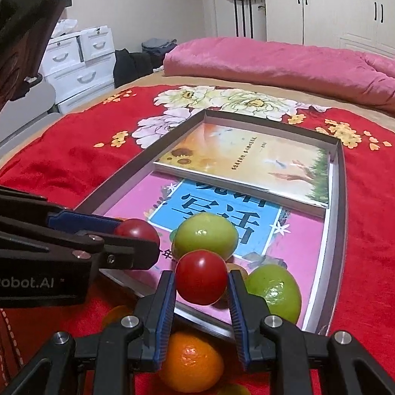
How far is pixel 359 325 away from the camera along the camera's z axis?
0.401 ft

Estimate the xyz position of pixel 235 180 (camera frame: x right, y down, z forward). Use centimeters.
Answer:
(3.9, -1.8, 24.1)

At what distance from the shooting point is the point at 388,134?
32.2cm

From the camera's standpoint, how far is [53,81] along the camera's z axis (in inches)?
41.17

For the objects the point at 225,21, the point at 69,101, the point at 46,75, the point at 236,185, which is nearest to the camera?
the point at 236,185

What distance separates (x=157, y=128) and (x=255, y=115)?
0.583ft

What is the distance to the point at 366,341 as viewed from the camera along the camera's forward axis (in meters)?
0.11

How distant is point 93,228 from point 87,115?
44.3 centimetres

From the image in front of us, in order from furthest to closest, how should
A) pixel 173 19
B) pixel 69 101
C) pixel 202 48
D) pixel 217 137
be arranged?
pixel 173 19
pixel 69 101
pixel 202 48
pixel 217 137

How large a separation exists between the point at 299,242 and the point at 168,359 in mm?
146

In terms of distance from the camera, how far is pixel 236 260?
0.597ft

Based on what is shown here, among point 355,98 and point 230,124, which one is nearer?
point 230,124

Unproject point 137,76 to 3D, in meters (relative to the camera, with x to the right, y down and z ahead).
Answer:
(-0.441, -0.891, 1.496)

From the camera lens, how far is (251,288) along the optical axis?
128mm

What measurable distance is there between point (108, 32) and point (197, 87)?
1.25 metres

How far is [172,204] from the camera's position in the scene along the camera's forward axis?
9.42 inches

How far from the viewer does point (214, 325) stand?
0.12 metres

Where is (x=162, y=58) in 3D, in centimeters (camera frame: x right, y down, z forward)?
(-30.6, -122.0, 175.8)

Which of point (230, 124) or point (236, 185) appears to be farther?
point (230, 124)

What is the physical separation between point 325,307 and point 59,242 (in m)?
0.16

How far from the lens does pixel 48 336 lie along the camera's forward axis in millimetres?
136

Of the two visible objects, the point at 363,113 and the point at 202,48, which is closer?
the point at 363,113

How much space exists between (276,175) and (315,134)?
0.399 feet
